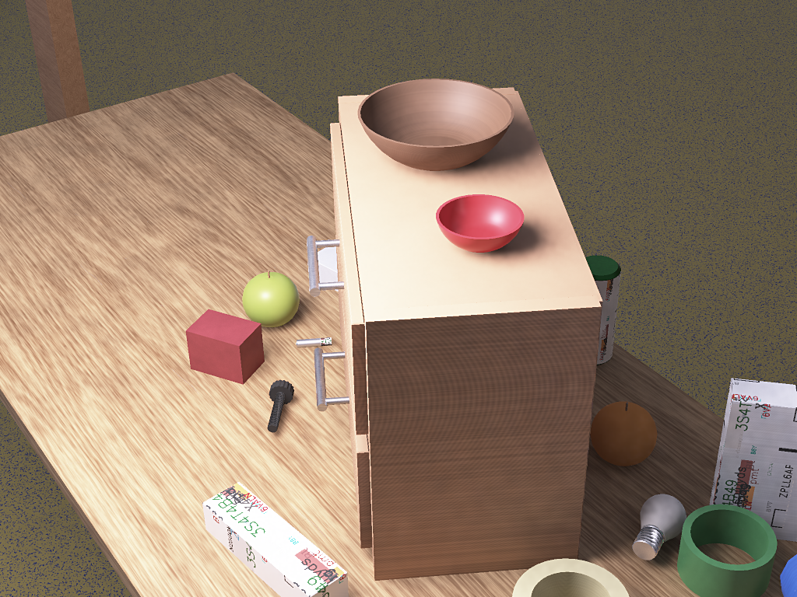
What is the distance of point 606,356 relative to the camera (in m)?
1.544

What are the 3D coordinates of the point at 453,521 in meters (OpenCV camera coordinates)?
(0.054, 0.218, 1.225)

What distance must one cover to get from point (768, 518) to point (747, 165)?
2791 millimetres

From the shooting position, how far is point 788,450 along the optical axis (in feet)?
4.049

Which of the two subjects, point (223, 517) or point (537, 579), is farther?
point (223, 517)

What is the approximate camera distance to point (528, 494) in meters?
1.214

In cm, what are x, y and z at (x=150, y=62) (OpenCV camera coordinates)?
(-91.8, -87.5, 463.2)

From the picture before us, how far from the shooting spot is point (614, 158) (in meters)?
3.959

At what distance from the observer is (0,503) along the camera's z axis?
2697mm

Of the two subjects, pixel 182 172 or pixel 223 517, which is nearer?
pixel 223 517

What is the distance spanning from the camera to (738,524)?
50.24 inches

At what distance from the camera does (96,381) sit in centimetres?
153.8

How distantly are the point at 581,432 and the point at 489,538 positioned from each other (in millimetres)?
154

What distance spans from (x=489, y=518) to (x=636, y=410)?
0.245 m

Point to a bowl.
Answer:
(435, 122)

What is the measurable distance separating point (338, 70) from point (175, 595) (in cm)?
349.0

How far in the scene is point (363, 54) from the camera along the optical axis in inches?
183.91

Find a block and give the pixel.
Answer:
[225,346]
